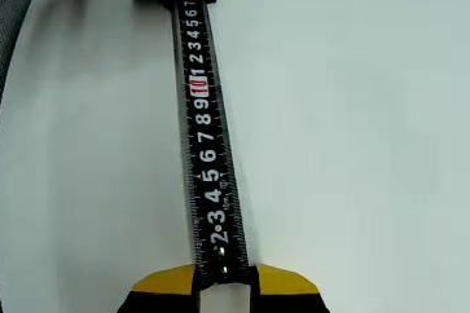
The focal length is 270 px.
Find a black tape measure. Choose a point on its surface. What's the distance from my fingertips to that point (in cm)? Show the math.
Where the fingertips would meet: pixel (234, 255), depth: about 12.5 cm
Black tape measure: pixel (220, 256), depth: about 10.6 cm
Forward = object depth - fingertip depth = 10.6 - 12.5 = -1.9 cm
Right of the fingertips: about -0.6 cm
Down from the fingertips: about -0.9 cm
Total distance = sqrt(forward^2 + right^2 + down^2) = sqrt((-1.9)^2 + (-0.6)^2 + (-0.9)^2) = 2.2 cm
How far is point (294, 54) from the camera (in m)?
0.167
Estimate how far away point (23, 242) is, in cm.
13.6
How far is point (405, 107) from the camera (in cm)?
14.9
